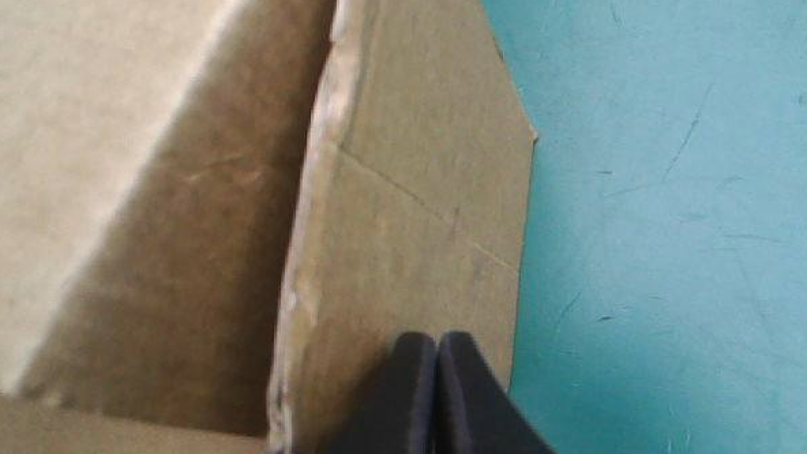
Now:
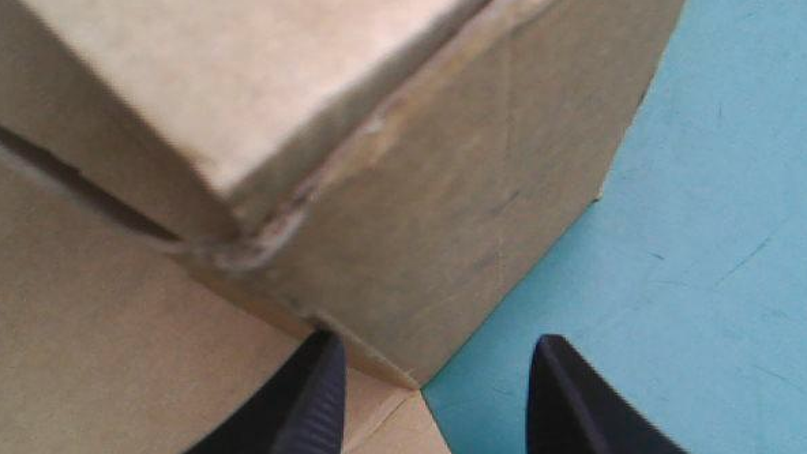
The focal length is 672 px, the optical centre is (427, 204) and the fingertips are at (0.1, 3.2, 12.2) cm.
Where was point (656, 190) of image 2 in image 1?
[581, 112]
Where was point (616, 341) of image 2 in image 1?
[596, 262]
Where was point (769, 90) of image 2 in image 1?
out of view
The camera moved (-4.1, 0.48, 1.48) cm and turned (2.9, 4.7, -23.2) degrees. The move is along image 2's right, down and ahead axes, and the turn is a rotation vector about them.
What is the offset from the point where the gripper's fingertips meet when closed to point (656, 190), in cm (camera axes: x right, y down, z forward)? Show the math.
Match in image 1: (581, 112)
Lens distortion: small
Without the rotation = (581, 112) rotated by (-2.9, -4.7, 23.2) degrees = (541, 203)
Parallax in x = 541 − 656 = -115 px
Pixels from centre = 541 − 427 = 114 px
Depth = (focal length × move right − pixels from centre × move ahead) ÷ parallax = (672 × (-4.1) − 114 × 1.48) ÷ (-115) = (-2755.2 − 168.72) ÷ (-115) = -2923.92 ÷ (-115) = 25.4 cm
Right of the camera = (x − centre x) × depth ÷ focal length = (656 − 427) × 25.4 ÷ 672 = 8.7 cm
Down from the camera = (y − centre y) × depth ÷ focal length = (190 − 204) × 25.4 ÷ 672 = -0.5 cm
Offset = (right, down, depth) − fingertips = (8.7, -0.5, 25.4) − (0.1, 3.2, 12.2) = (8.6, -3.7, 13.2) cm
Is that point where the fingertips would close? no
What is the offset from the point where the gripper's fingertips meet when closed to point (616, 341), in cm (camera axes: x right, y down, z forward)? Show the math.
Match in image 1: (596, 262)
Lens distortion: small
Without the rotation = (596, 262) rotated by (-2.9, -4.7, 23.2) degrees = (498, 345)
Parallax in x = 498 − 616 = -118 px
Pixels from centre = 498 − 427 = 71 px
Depth = (focal length × move right − pixels from centre × move ahead) ÷ parallax = (672 × (-4.1) − 71 × 1.48) ÷ (-118) = (-2755.2 − 105.08) ÷ (-118) = -2860.28 ÷ (-118) = 24.2 cm
Right of the camera = (x − centre x) × depth ÷ focal length = (616 − 427) × 24.2 ÷ 672 = 6.8 cm
Down from the camera = (y − centre y) × depth ÷ focal length = (341 − 204) × 24.2 ÷ 672 = 4.9 cm
Offset = (right, down, depth) − fingertips = (6.8, 4.9, 24.2) − (0.1, 3.2, 12.2) = (6.7, 1.7, 12.0) cm
Is that point where the fingertips would close? no
